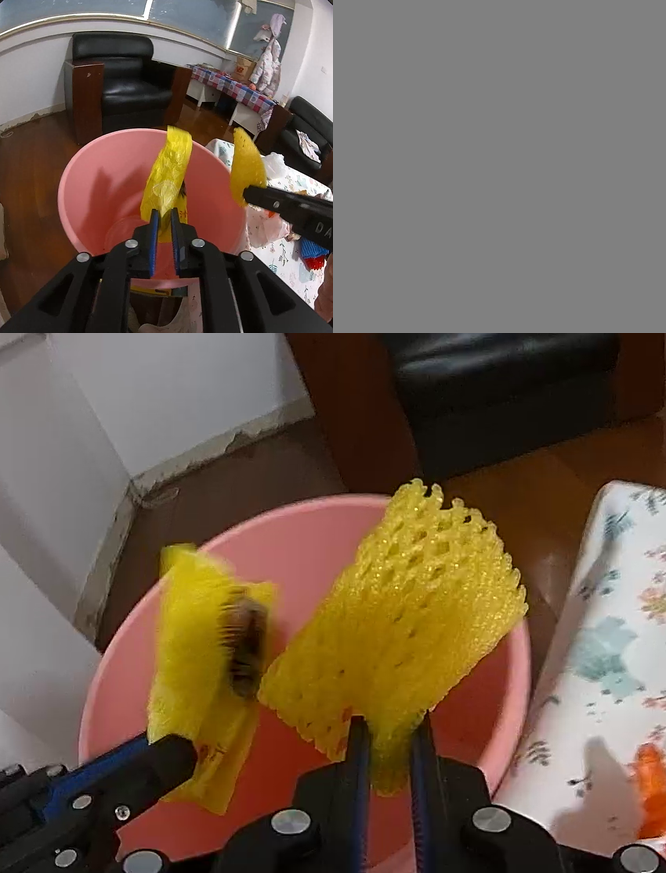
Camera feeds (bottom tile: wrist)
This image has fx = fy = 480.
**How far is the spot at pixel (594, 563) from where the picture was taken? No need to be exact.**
About 22 cm.

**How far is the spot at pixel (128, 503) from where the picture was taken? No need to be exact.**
About 167 cm.

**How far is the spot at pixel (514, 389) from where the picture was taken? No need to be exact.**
About 93 cm.

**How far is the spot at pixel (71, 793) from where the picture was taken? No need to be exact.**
About 14 cm.

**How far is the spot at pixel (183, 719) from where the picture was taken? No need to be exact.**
About 16 cm.

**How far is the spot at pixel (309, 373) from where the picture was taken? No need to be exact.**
About 89 cm.

